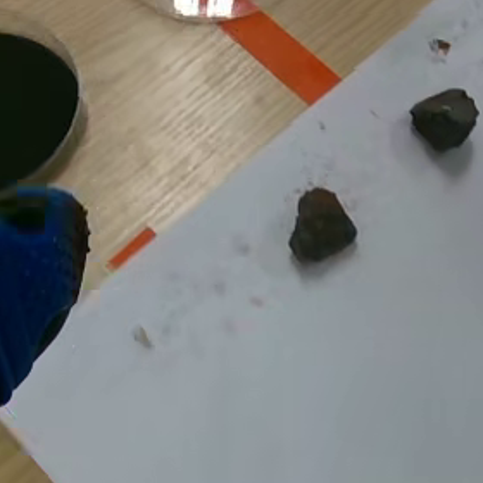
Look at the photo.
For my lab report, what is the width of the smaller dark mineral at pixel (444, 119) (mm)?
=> Something like 24 millimeters.
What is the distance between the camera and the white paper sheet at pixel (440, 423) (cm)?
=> It's roughly 23.1 centimeters from the lens.
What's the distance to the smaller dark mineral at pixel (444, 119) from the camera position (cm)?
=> The camera is 25.9 centimeters from the smaller dark mineral at pixel (444, 119).
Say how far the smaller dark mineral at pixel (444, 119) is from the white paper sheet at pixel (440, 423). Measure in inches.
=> 4.4 inches or so.
